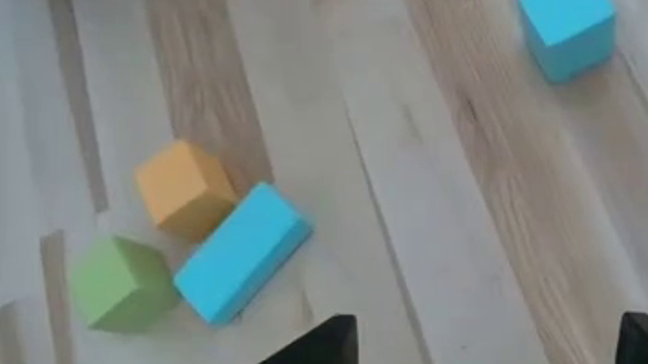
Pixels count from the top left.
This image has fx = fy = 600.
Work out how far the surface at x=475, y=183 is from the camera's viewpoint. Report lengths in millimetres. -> ~248 millimetres
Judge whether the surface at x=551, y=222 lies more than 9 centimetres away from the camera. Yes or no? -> Yes
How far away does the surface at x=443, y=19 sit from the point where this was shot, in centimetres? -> ~28.1 centimetres
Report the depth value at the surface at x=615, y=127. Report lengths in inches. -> ~9.1 inches
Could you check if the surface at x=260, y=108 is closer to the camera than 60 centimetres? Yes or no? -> Yes
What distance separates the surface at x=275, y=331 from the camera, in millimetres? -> ~264 millimetres
